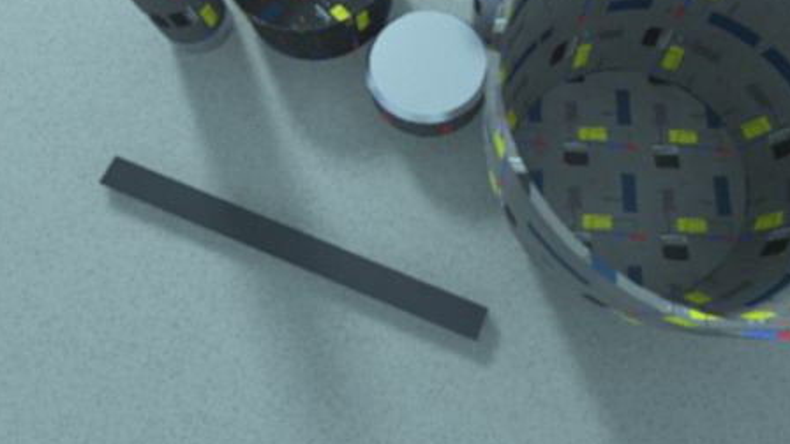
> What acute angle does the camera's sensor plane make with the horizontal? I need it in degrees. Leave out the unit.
13
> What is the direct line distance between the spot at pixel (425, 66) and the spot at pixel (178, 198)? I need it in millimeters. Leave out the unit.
186
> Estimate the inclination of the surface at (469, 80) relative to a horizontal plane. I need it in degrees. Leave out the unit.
1
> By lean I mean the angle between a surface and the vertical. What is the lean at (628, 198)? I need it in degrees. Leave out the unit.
90
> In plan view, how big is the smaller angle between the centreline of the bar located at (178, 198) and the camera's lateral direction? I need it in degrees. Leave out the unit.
23
